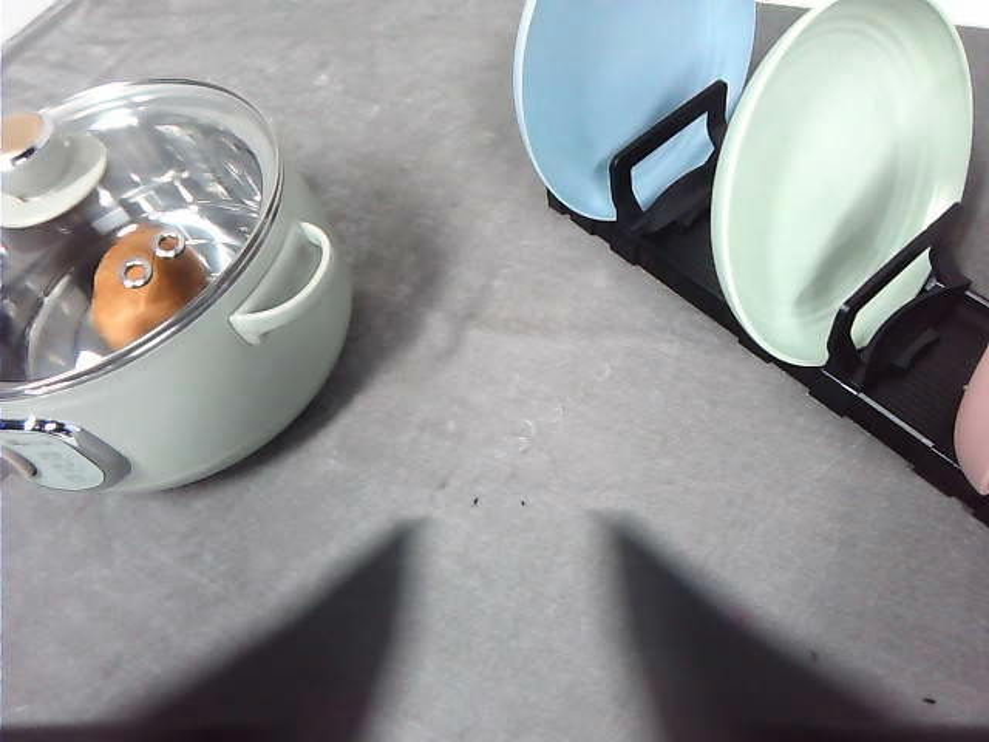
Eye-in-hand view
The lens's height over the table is 39 cm.
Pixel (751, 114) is 16 cm above the table.
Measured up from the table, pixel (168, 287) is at 9 cm.
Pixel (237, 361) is 10 cm above the table.
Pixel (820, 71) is 15 cm above the table.
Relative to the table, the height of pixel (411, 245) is 0 cm.
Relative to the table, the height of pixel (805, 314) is 3 cm.
